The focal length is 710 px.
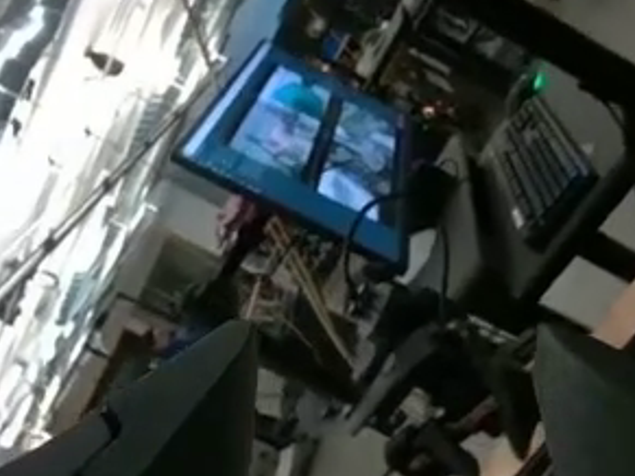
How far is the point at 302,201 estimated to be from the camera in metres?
1.035

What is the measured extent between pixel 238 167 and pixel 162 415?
0.974 meters

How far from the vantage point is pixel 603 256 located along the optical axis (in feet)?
3.989

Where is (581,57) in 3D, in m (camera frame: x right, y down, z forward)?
(0.238, -0.162, 0.628)

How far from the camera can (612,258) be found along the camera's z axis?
1.216 metres

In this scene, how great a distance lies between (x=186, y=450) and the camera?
0.071 metres

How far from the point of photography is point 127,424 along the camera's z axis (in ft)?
0.235

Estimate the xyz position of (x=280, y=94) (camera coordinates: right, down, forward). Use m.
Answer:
(-0.069, -0.269, 1.329)

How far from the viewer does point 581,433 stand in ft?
0.288

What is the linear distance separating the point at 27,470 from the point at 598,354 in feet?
0.221

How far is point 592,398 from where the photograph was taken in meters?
0.085

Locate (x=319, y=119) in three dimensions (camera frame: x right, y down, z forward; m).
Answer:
(0.005, -0.223, 1.323)

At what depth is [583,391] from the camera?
0.284ft

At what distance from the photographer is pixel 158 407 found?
0.248 ft
